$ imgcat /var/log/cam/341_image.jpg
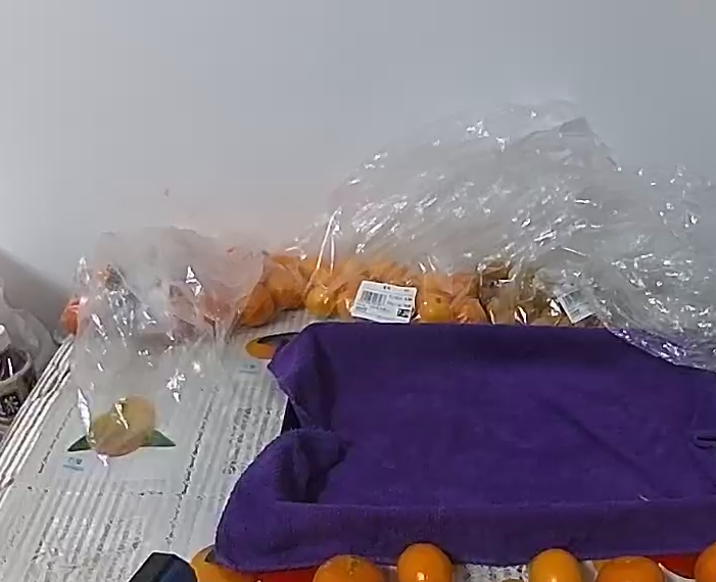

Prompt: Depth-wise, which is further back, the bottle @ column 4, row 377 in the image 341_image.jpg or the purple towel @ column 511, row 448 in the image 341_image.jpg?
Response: The bottle.

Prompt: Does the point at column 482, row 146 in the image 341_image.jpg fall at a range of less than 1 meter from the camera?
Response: Yes.

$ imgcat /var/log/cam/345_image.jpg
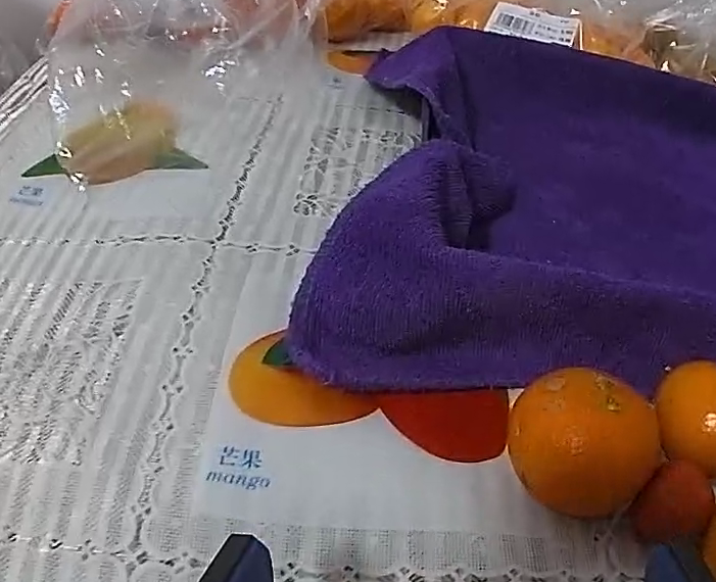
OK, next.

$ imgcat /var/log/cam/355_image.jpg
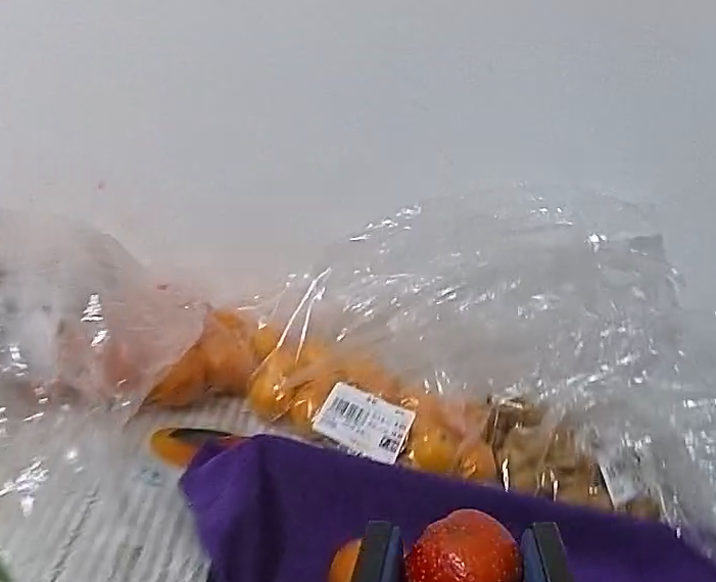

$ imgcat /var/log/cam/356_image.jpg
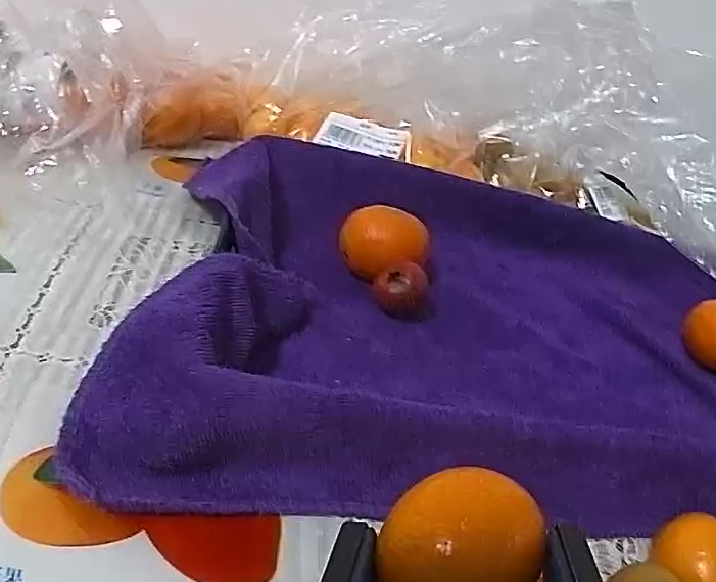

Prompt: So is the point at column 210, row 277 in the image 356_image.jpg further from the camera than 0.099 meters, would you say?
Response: Yes.

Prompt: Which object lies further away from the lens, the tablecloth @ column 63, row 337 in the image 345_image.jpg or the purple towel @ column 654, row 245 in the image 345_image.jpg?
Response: The purple towel.

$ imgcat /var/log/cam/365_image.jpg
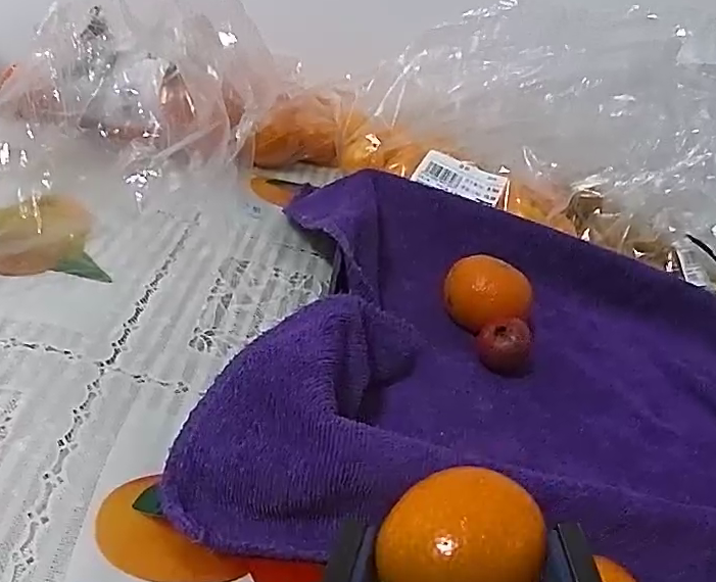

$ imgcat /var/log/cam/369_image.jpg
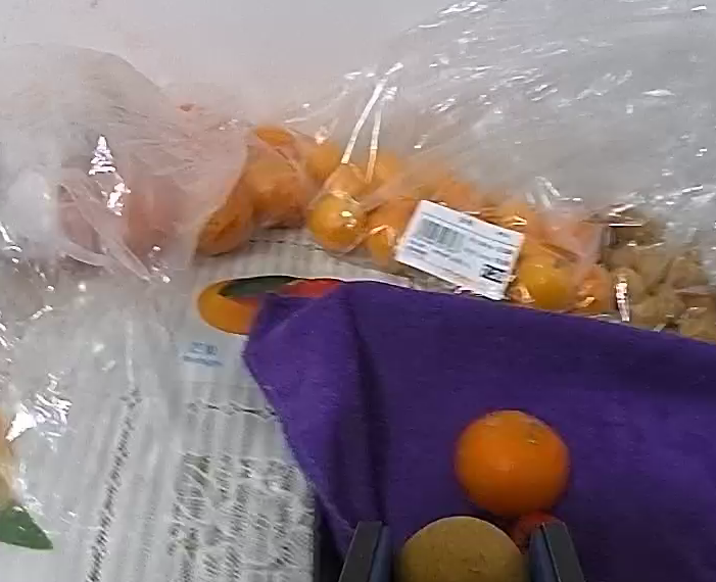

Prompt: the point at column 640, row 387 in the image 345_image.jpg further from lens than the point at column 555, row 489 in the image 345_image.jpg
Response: Yes.

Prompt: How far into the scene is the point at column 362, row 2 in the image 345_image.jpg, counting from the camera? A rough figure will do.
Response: 0.39 meters.

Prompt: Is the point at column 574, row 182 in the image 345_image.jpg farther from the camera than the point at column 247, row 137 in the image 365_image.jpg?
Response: No.

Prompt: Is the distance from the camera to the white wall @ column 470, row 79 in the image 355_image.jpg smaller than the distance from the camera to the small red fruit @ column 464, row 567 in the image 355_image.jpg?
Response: No.

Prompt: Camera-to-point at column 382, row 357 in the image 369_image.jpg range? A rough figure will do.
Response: 0.25 meters.

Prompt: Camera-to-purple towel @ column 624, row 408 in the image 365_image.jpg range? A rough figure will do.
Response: 0.27 meters.

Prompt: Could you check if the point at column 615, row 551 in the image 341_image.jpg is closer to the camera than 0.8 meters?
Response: Yes.

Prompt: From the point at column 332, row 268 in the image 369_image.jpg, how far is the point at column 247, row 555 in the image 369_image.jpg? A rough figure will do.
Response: 0.17 meters.

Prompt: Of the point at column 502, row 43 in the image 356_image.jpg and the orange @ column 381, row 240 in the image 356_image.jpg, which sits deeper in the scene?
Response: The point at column 502, row 43 in the image 356_image.jpg.

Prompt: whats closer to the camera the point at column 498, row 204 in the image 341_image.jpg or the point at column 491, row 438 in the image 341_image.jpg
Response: The point at column 491, row 438 in the image 341_image.jpg.

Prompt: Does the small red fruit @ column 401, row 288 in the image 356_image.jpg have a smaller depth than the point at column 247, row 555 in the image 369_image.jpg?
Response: No.

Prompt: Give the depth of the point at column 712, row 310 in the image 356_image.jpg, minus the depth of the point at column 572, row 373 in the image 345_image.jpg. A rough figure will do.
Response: 0.15 meters.

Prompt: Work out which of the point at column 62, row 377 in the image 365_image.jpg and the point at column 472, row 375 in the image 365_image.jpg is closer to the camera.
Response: The point at column 62, row 377 in the image 365_image.jpg.

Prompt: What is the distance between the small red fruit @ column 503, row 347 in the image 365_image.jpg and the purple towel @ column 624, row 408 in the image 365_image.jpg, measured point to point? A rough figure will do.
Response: 0.07 meters.

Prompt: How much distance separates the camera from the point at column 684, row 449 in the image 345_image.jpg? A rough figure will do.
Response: 0.16 meters.

